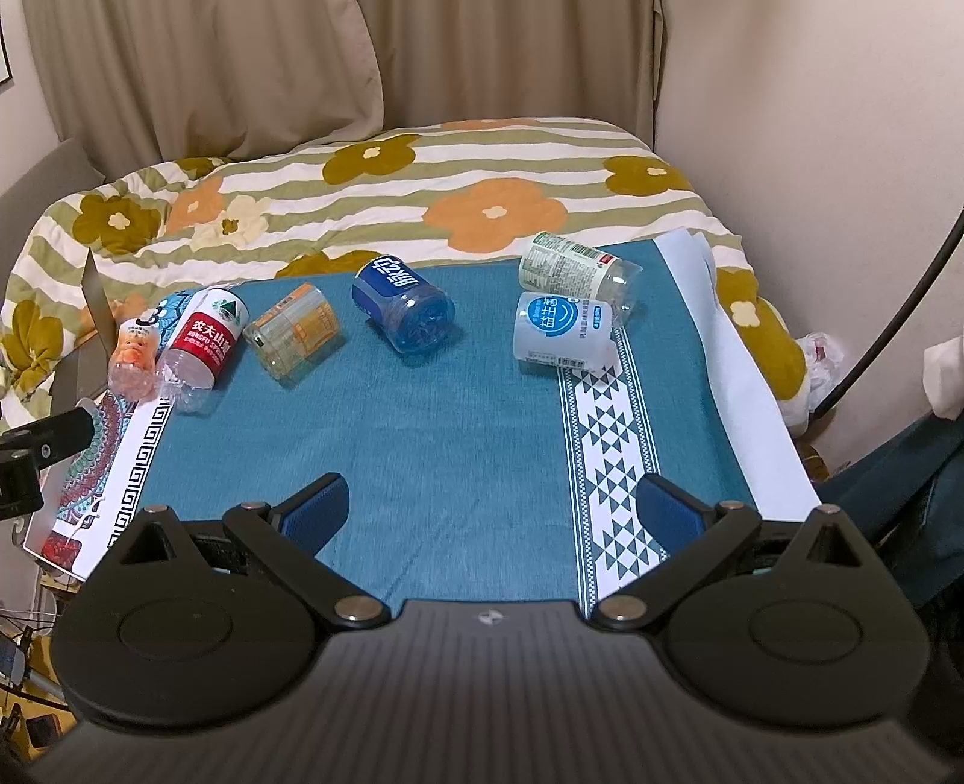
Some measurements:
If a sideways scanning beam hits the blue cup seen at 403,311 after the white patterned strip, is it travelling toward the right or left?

left

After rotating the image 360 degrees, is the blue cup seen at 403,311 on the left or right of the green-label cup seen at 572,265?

left

